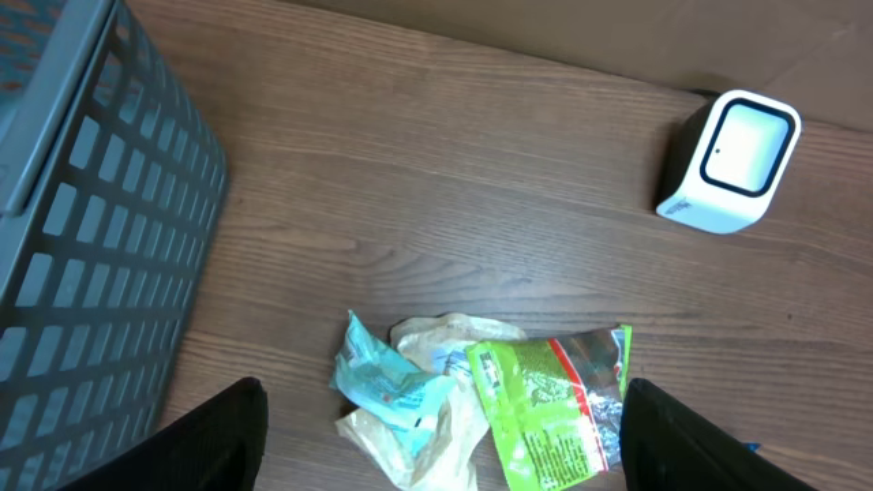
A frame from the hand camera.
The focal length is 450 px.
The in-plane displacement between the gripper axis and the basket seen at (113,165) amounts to 0.186 meters left and 0.004 meters up.
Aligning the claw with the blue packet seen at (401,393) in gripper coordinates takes 0.031 meters left and 0.202 meters down.
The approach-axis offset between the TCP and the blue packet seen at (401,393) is 0.209 meters.
